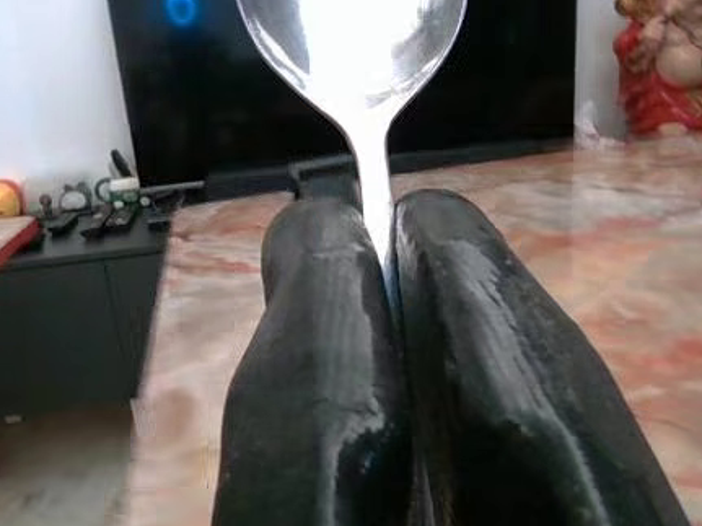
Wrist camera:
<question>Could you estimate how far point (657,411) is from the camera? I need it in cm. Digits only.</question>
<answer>37.1</answer>
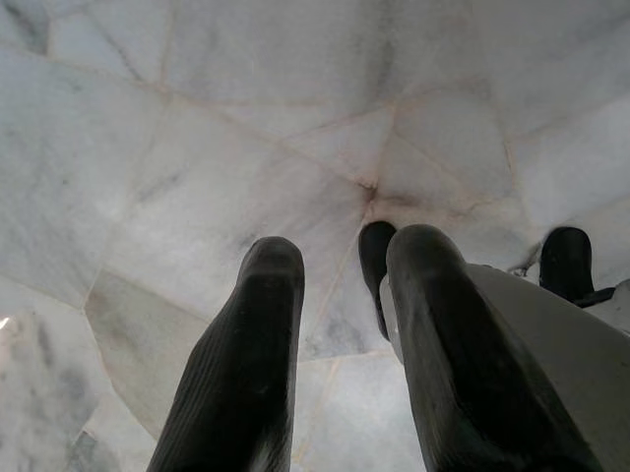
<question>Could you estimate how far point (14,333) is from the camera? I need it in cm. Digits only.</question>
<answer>71.1</answer>
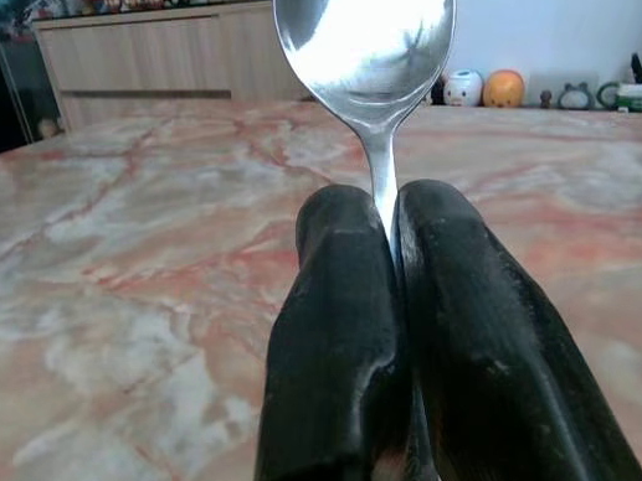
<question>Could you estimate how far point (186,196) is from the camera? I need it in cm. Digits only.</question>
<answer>51.0</answer>
